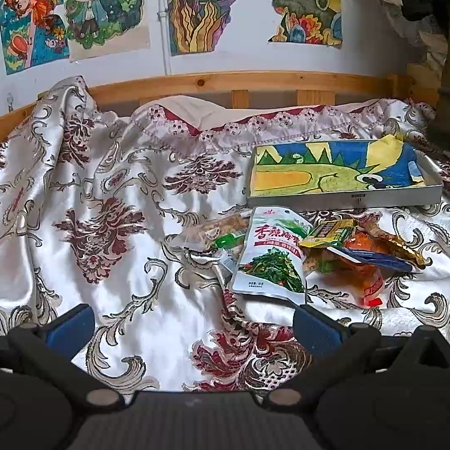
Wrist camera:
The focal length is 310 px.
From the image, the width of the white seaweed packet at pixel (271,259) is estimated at 7.9 centimetres.
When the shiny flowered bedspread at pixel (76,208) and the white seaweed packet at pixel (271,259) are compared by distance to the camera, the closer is the white seaweed packet.
